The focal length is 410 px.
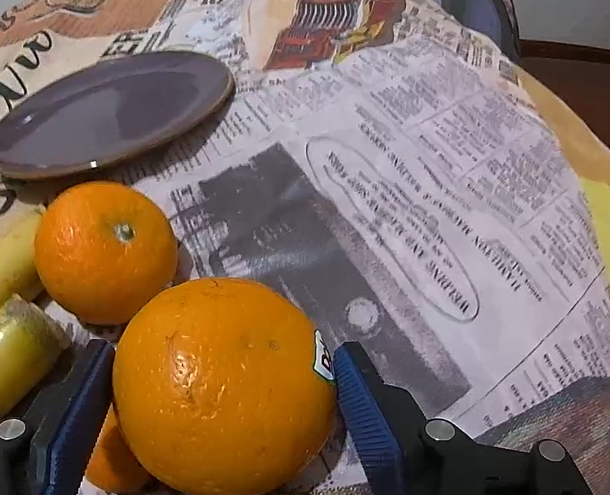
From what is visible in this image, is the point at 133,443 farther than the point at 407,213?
No

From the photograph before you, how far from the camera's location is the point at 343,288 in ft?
0.562

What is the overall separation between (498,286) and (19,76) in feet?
1.570

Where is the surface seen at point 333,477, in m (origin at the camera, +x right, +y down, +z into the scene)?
(0.013, 0.079, 0.126)

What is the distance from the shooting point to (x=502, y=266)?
6.70 inches

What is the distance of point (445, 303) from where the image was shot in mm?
162

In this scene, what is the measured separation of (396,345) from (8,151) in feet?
0.919

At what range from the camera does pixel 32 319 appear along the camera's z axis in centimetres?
13.2

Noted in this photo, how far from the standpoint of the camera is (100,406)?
87 millimetres

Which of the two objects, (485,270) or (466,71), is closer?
(485,270)

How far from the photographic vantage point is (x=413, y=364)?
147 millimetres

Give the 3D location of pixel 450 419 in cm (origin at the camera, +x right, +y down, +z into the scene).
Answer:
(5.5, 6.0, 13.2)

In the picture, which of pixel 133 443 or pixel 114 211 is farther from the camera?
pixel 114 211

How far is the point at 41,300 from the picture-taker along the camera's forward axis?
0.169 metres

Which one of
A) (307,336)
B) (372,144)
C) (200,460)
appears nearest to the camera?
(200,460)

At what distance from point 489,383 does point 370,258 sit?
75 mm

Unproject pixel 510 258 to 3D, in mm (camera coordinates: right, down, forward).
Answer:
(96, 5, 173)

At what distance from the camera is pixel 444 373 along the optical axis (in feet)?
0.470

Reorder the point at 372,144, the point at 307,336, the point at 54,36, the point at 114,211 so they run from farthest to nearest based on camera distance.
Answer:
1. the point at 54,36
2. the point at 372,144
3. the point at 114,211
4. the point at 307,336

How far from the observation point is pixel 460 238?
18.2 centimetres

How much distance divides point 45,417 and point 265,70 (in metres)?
0.283

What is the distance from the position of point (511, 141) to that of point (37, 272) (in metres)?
0.274

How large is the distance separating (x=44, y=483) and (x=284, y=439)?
56 millimetres
